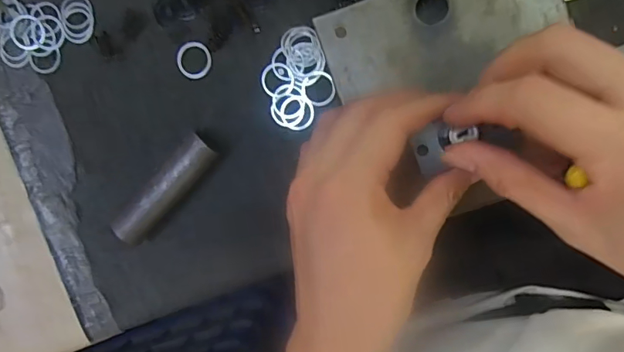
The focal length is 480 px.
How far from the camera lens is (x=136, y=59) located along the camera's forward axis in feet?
1.163

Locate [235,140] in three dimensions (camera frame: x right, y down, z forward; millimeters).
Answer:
(-55, -25, 347)

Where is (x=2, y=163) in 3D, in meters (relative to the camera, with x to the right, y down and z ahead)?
(-0.239, -0.010, 0.374)

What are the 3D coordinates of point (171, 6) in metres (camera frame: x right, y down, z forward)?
(-0.102, -0.122, 0.350)

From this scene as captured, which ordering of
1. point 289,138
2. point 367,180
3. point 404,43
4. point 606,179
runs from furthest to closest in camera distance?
point 289,138 > point 404,43 > point 367,180 > point 606,179

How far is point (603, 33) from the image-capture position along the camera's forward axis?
1.019 feet

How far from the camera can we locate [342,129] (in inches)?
10.25

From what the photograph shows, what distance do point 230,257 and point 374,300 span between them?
0.157 meters

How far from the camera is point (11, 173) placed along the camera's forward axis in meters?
0.374

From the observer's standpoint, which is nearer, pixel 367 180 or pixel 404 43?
pixel 367 180

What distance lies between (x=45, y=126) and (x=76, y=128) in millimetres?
26

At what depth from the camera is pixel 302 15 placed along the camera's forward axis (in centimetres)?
33.6

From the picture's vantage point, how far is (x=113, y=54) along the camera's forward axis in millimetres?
356

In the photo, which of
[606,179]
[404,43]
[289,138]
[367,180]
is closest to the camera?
[606,179]

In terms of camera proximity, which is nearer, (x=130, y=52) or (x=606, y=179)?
(x=606, y=179)

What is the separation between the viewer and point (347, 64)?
0.316 m

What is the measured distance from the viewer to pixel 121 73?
35.7 cm

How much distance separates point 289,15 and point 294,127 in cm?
7.8

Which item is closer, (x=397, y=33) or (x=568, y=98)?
(x=568, y=98)

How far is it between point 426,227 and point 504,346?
0.156m

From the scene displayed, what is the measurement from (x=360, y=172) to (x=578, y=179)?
0.093 m

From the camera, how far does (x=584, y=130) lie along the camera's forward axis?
0.630ft

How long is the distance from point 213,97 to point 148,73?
5.3 cm
